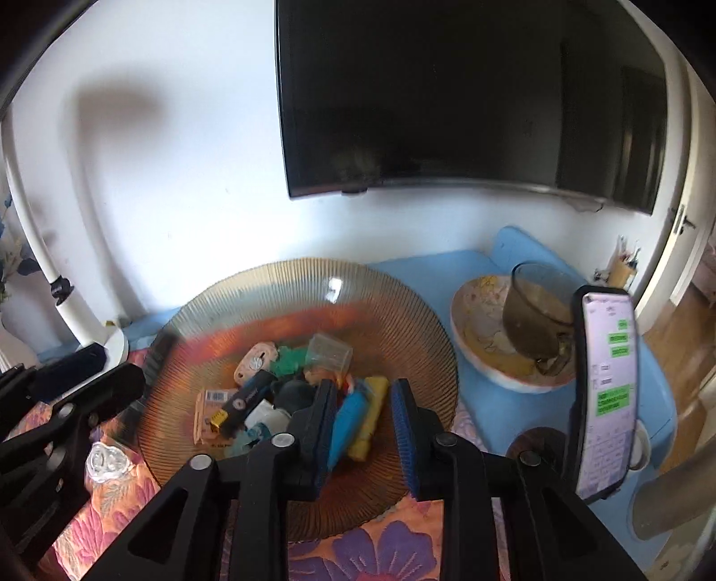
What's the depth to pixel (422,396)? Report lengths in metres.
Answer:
About 0.202 metres from the camera.
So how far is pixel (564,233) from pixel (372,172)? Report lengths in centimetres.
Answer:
About 53.5 centimetres, straight-line.
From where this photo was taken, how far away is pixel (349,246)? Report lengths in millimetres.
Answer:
It's roughly 402 millimetres from the lens.
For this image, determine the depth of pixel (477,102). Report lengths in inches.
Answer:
It's 8.1 inches away.
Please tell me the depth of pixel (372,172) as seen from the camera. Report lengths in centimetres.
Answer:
About 24.0 centimetres.
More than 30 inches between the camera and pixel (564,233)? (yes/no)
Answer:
no
